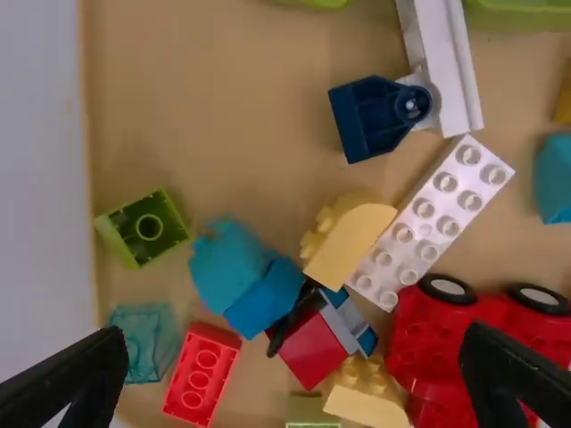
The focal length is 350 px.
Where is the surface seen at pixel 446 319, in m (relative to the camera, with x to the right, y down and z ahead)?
(0.076, 0.051, 0.173)

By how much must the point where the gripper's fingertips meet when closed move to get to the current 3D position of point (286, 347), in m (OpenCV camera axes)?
(-0.004, 0.036, 0.095)

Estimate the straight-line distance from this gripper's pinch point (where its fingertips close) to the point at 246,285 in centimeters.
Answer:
7.8

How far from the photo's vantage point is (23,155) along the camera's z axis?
19.1 cm

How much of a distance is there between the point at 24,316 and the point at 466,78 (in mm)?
279

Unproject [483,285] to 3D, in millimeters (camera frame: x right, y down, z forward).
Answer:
(108, 39, 197)

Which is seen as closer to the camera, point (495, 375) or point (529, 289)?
point (495, 375)

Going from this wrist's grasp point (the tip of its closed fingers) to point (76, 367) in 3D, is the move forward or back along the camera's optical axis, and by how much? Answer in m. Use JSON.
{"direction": "back", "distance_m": 0.021}

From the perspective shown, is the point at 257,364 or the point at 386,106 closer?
the point at 386,106

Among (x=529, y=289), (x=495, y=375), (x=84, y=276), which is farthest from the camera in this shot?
(x=84, y=276)

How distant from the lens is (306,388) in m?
0.196

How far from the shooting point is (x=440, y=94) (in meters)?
0.134

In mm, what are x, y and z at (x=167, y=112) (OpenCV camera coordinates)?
(-66, -55, 181)

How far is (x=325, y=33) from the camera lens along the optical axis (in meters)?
0.166

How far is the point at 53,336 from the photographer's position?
22.5 cm

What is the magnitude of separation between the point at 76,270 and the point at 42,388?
0.168 m

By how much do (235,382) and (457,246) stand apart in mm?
162

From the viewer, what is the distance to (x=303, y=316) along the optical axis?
0.618 ft

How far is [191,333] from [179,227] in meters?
0.063

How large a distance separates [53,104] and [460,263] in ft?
0.777

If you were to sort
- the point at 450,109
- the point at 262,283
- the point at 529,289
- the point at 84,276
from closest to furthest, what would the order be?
the point at 450,109 < the point at 262,283 < the point at 529,289 < the point at 84,276

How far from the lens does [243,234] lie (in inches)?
7.19

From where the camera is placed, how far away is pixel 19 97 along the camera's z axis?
0.182 meters

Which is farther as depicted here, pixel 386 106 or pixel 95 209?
pixel 95 209

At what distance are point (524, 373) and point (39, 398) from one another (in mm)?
94

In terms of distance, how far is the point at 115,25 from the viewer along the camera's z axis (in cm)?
17.0

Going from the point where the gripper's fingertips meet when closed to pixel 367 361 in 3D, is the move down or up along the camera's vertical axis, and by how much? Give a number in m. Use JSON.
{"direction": "down", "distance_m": 0.052}
